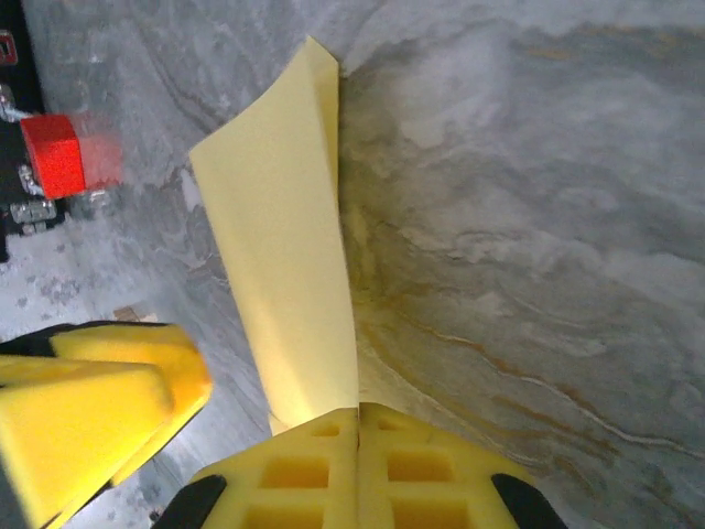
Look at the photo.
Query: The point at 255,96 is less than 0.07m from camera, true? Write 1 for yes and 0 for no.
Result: 0
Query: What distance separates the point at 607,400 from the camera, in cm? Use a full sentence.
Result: In camera coordinates, the point at 607,400 has a depth of 6.8cm.
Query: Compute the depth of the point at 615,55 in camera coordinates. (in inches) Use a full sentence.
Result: Measured from the camera, the point at 615,55 is 2.1in away.
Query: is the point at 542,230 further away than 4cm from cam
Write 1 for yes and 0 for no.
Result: 1
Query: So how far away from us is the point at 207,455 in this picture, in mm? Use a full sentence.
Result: The camera sees the point at 207,455 at a depth of 333mm.
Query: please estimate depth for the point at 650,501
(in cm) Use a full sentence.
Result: Seen from the camera, the point at 650,501 lies at a depth of 6.8cm.
